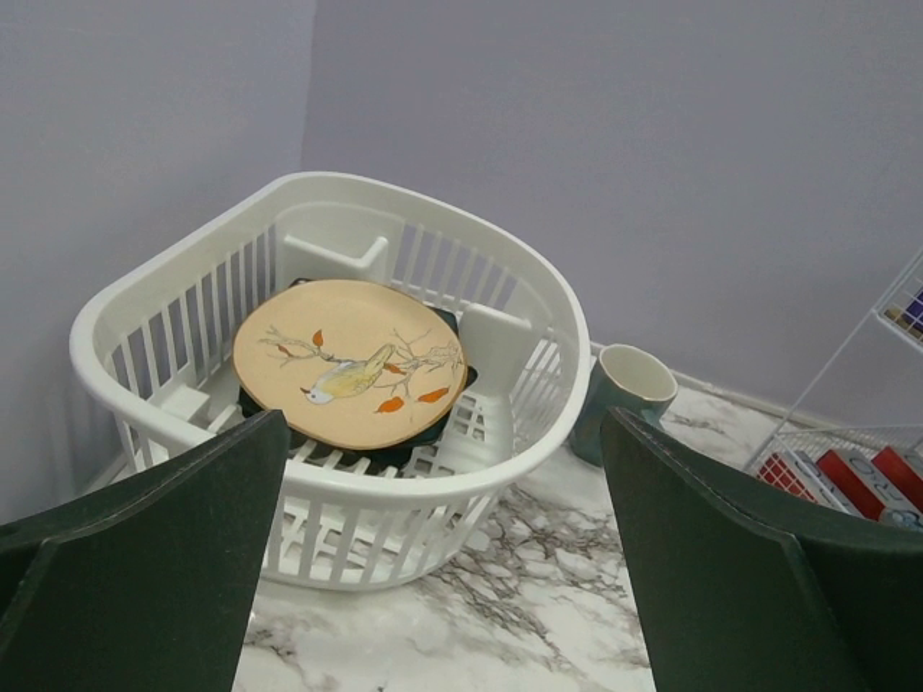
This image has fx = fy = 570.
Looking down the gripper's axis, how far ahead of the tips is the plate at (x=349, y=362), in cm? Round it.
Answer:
24
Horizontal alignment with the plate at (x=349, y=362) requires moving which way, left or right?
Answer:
left
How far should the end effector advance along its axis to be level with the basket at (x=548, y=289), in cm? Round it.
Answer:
33
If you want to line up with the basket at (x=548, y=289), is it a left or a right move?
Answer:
right
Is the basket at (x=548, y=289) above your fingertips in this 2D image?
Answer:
yes
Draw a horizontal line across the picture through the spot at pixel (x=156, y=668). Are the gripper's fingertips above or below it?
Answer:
above
